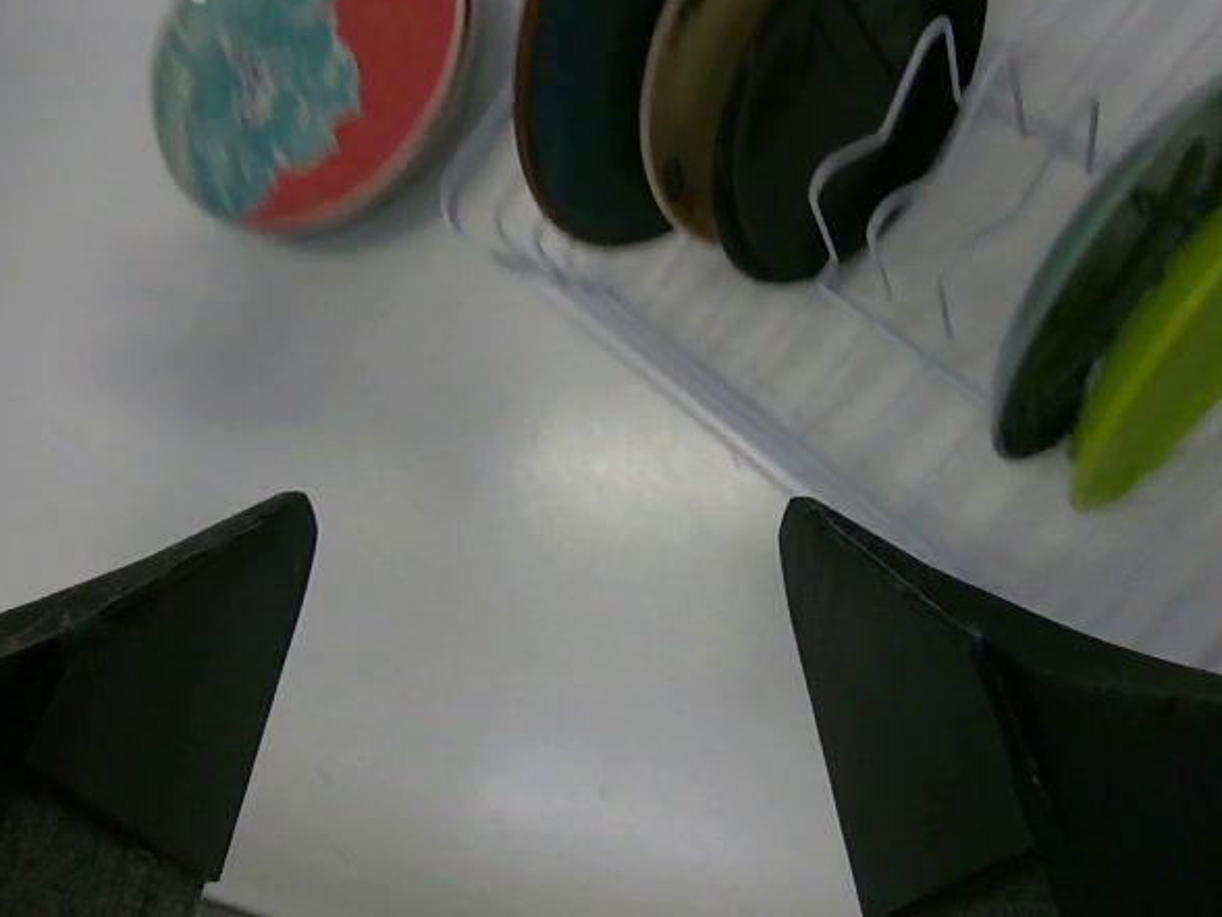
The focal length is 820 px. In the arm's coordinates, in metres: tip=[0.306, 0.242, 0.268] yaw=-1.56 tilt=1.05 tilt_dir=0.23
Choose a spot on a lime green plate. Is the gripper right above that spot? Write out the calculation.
Lime green plate: pixel (1154, 387)
Going straight down, the gripper lands at: (760, 524)
Offset right in the image ≈ 0.132 m
Offset up in the image ≈ 0.039 m
Image right, in the arm's axes = (cos(yaw), sin(yaw)) = (cos(-1.56), sin(-1.56)) = (0.011, -1.000)
Image up, in the arm's axes = (-sin(yaw), cos(yaw)) = (1.000, 0.011)
Move = offset right · image right + offset up · image up = 0.132 · (0.011, -1.000) + 0.039 · (1.000, 0.011) = (0.040, -0.132) m
New position = tip + move = (0.306, 0.242) + (0.040, -0.132) = (0.346, 0.110) m
Distance to move = √(0.040² + (-0.132)²) = 0.138 m
Lined up (within 0.02 m)? 0.138 ≥ 0.02, so no
